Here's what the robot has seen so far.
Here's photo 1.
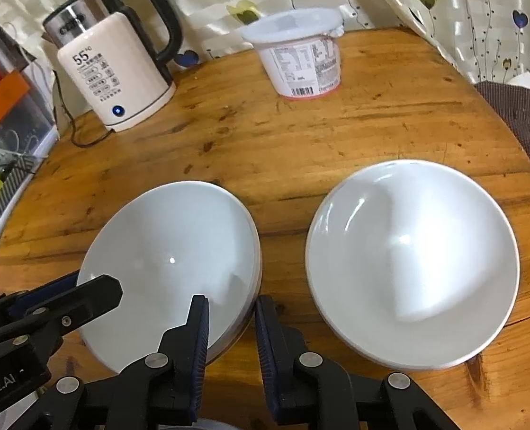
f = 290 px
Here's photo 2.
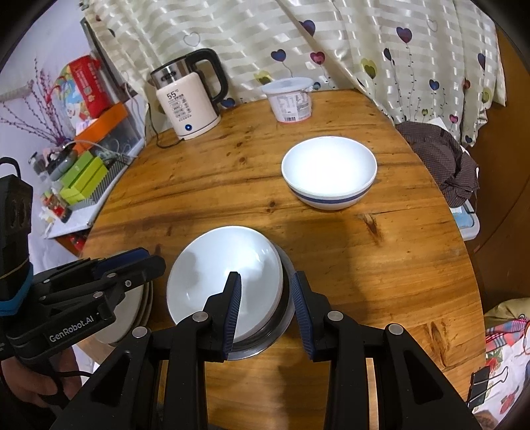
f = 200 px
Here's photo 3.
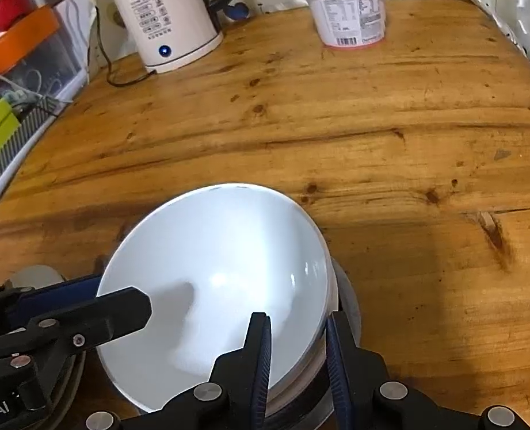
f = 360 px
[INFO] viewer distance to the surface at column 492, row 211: 21 centimeters
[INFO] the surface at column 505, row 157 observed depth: 23 centimeters
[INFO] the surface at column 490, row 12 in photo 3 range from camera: 43 centimeters
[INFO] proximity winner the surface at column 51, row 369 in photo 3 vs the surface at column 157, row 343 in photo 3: the surface at column 51, row 369 in photo 3
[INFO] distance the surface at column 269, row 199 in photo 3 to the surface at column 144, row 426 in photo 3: 11 centimeters
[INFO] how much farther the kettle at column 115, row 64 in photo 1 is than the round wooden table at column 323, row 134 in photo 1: 6 centimeters
